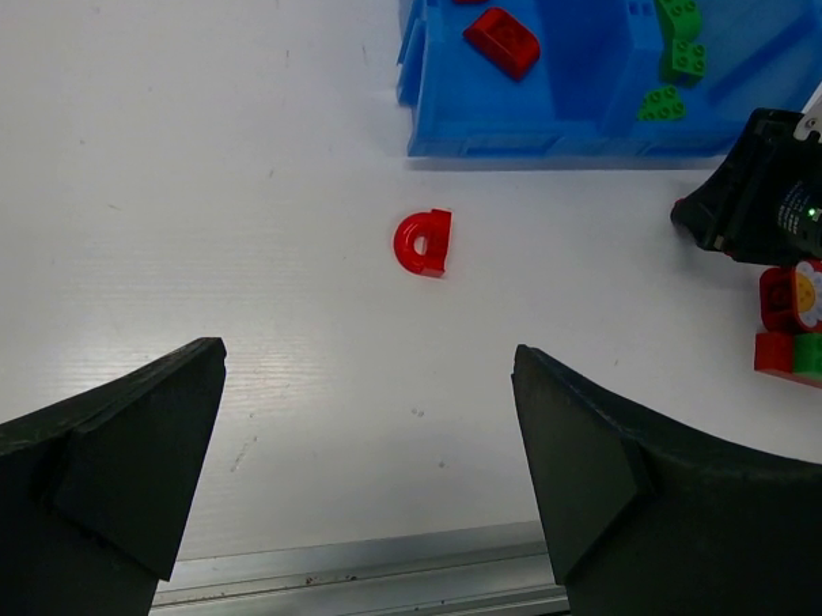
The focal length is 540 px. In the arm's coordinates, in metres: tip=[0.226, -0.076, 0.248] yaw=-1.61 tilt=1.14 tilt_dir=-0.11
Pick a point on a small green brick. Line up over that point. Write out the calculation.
Small green brick: at (809, 344)
Going straight down, the gripper lands at: (324, 402)
Offset right in the image: about 0.369 m
Offset up in the image: about 0.048 m
Image right, in the arm's axes = (cos(yaw), sin(yaw)) = (cos(-1.61), sin(-1.61)) = (-0.039, -0.999)
Image up, in the arm's axes = (-sin(yaw), cos(yaw)) = (0.999, -0.039)
Move = offset right * image right + offset up * image up = 0.369 * (-0.039, -0.999) + 0.048 * (0.999, -0.039) = (0.034, -0.371) m
Target = tip + move = (0.226, -0.076) + (0.034, -0.371) = (0.260, -0.447) m
Length of the move = sqrt(0.034^2 + (-0.371)^2) = 0.373 m
Already lined up (within 0.02 m)? 0.373 >= 0.02, so no
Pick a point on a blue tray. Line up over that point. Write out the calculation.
Blue tray: at (591, 11)
Going straight down, the gripper lands at: (324, 402)
Offset right in the image: about 0.185 m
Offset up in the image: about 0.286 m
Image right, in the arm's axes = (cos(yaw), sin(yaw)) = (cos(-1.61), sin(-1.61)) = (-0.039, -0.999)
Image up, in the arm's axes = (-sin(yaw), cos(yaw)) = (0.999, -0.039)
Move = offset right * image right + offset up * image up = 0.185 * (-0.039, -0.999) + 0.286 * (0.999, -0.039) = (0.278, -0.196) m
Target = tip + move = (0.226, -0.076) + (0.278, -0.196) = (0.504, -0.272) m
Length of the move = sqrt(0.278^2 + (-0.196)^2) = 0.340 m
Already lined up (within 0.02 m)? 0.340 >= 0.02, so no
